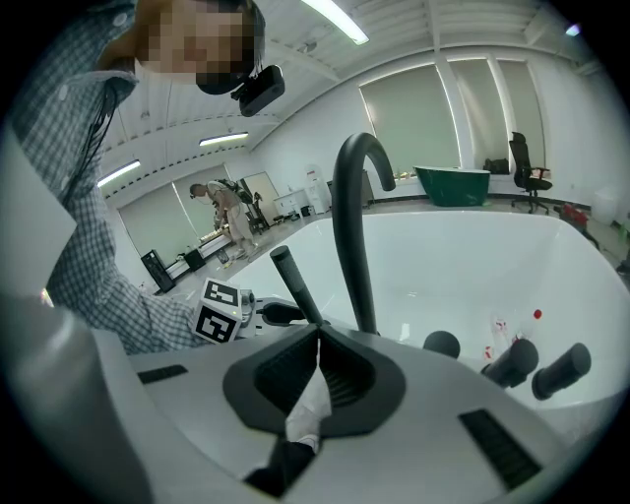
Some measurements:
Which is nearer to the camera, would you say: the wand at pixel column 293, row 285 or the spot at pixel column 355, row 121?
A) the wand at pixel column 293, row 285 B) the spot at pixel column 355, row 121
A
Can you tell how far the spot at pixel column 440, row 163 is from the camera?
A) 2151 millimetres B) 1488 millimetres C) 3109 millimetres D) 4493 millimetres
A
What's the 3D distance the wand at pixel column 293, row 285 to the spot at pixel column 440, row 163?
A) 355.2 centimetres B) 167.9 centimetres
A
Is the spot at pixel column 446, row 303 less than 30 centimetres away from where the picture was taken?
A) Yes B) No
B
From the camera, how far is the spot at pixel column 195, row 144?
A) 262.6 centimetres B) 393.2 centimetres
A
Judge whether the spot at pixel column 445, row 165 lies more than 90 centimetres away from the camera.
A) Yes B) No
A
